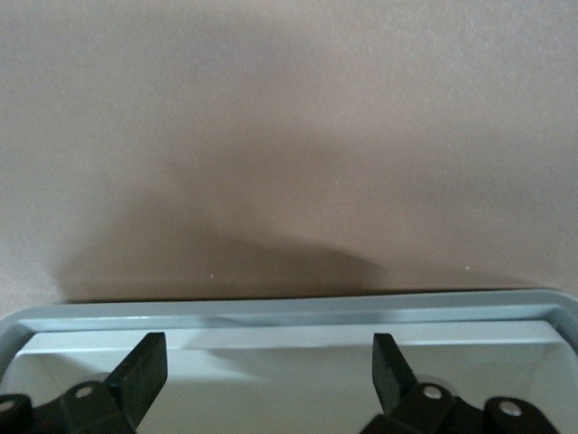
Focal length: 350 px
Q: nearer the camera? the shallow white plastic tray drawer seen at (271, 312) or the point at (423, 118)
Reply in plain English.
A: Of the point at (423, 118) and the shallow white plastic tray drawer seen at (271, 312), the one nearer the lens is the point at (423, 118).
Q: camera to the point at (436, 58) distance pls
A rough figure will do. Reply in plain English.
A: The camera is separated from the point at (436, 58) by 125 mm.
Q: How far is the point at (551, 29) from where the picture was taken? A rough figure will do. Reply in plain English.
A: Seen from the camera, the point at (551, 29) lies at a depth of 118 mm.
